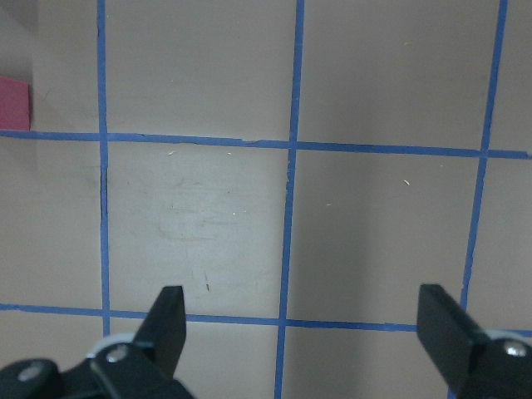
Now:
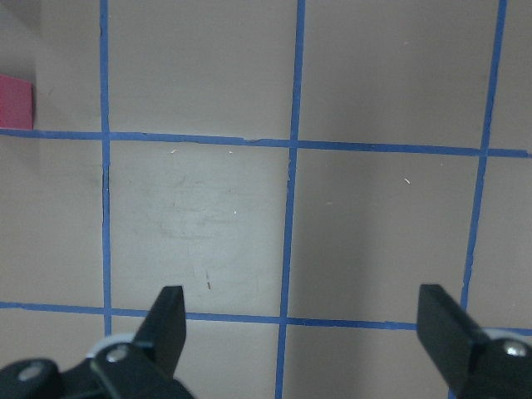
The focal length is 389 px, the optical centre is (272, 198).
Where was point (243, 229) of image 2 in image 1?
[242, 230]
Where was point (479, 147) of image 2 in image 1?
[479, 149]
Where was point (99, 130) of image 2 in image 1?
[96, 131]
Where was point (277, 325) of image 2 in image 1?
[276, 327]
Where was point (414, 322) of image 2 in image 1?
[414, 323]
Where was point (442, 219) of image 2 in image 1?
[442, 221]
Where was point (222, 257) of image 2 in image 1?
[221, 258]
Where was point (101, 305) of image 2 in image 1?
[100, 307]
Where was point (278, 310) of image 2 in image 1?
[277, 312]
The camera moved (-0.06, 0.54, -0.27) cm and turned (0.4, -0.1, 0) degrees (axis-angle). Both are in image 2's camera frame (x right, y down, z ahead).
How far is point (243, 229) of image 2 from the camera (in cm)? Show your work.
Match in image 1: (242, 230)
Lens distortion: small
Without the rotation = (242, 230) rotated by (-0.4, 0.1, 0) degrees = (243, 233)
Parallax in y = 233 - 229 = 4 px, too small to triangulate
Depth ≈ 51.1 cm
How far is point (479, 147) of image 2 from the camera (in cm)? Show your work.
Match in image 1: (479, 149)
Lens distortion: small
Without the rotation = (479, 149) rotated by (-0.4, 0.1, 0) degrees = (480, 152)
Parallax in y = 152 - 147 = 5 px, too small to triangulate
Depth ≈ 49.1 cm
